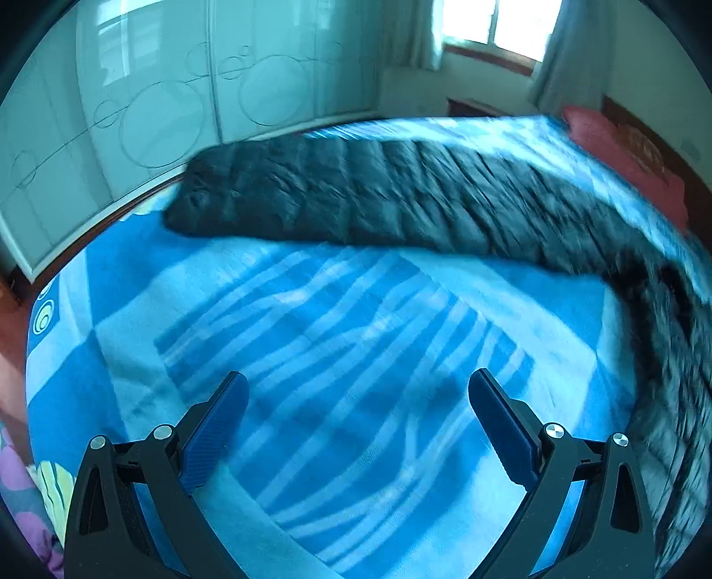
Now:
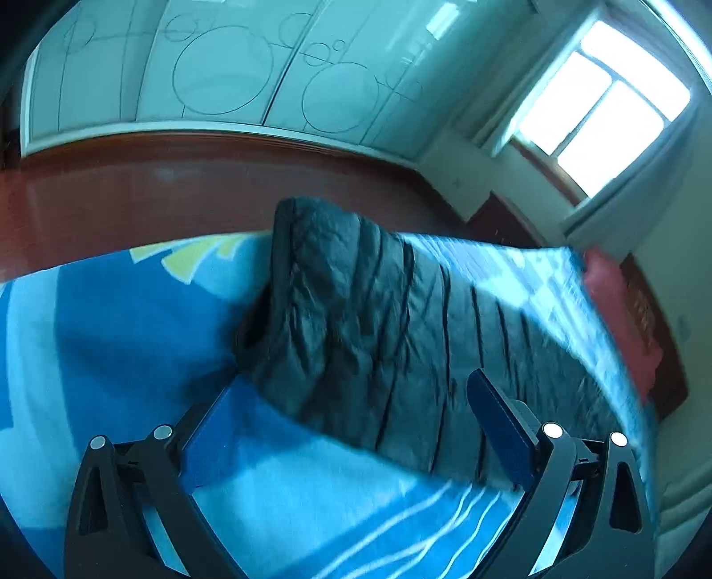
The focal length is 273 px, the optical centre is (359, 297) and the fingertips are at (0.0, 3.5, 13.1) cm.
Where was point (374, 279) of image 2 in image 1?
[250, 160]
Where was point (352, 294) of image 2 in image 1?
[231, 171]
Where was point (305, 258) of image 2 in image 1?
[198, 169]
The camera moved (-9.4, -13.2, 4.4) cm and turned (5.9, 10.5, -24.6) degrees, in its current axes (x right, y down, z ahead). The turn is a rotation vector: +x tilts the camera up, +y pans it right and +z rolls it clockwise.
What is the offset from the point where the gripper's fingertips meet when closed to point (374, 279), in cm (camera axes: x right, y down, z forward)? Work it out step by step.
In image 1: (250, 160)
Lens distortion: too large to triangulate
Depth ≈ 15.9 cm
Right of the camera = (x - centre x) · depth / focal length = (374 - 359) · 15.9 / 273 = 0.9 cm
Down from the camera = (y - centre y) · depth / focal length = (279 - 297) · 15.9 / 273 = -1.0 cm
From the fingertips = (right, down, depth) - fingertips = (0.9, -1.0, 15.9) - (0.0, 3.5, 13.1) = (0.9, -4.5, 2.8) cm
Is that point where the fingertips would close? no
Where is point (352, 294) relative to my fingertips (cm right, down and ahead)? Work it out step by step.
In image 1: (231, 171)
Lens distortion: too large to triangulate
Depth ≈ 14.6 cm
Right of the camera = (x - centre x) · depth / focal length = (352 - 359) · 14.6 / 273 = -0.4 cm
Down from the camera = (y - centre y) · depth / focal length = (294 - 297) · 14.6 / 273 = -0.2 cm
From the fingertips = (right, down, depth) - fingertips = (-0.4, -0.2, 14.6) - (0.0, 3.5, 13.1) = (-0.4, -3.7, 1.5) cm
Is that point where the fingertips would close? no
